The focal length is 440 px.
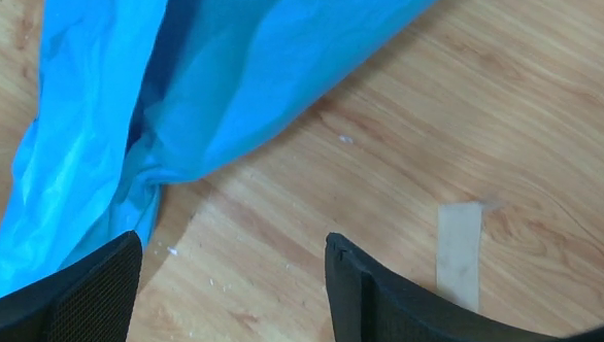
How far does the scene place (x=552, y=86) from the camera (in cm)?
29.1

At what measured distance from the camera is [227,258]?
0.320 meters

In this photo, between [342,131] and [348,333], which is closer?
[348,333]

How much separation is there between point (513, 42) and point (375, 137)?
0.100m

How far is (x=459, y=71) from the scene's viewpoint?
29.6cm

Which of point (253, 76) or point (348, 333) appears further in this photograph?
point (253, 76)

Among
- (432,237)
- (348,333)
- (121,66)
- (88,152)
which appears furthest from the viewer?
(432,237)

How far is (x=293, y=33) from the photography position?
0.227 metres

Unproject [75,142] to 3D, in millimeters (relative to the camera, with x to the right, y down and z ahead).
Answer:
(-153, -19, 285)

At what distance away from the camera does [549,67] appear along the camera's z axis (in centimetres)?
29.1

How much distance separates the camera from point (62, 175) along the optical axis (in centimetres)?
28.6

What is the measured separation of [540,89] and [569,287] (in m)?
0.127

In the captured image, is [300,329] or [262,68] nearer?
[262,68]

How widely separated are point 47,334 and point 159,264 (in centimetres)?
26.3

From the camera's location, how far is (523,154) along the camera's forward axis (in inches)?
11.64

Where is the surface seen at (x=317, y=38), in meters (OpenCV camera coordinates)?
(0.007, -0.068, 0.232)

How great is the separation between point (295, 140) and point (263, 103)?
68 mm

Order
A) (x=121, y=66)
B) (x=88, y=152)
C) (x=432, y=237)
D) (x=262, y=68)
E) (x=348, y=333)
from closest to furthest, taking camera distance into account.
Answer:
(x=348, y=333) → (x=121, y=66) → (x=262, y=68) → (x=88, y=152) → (x=432, y=237)

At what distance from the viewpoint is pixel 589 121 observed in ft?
0.953

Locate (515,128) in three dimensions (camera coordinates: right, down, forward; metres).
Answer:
(0.133, -0.026, 0.295)

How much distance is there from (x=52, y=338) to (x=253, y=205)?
0.240 meters

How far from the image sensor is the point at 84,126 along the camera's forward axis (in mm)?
284

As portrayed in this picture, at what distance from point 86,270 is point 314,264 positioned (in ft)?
0.740
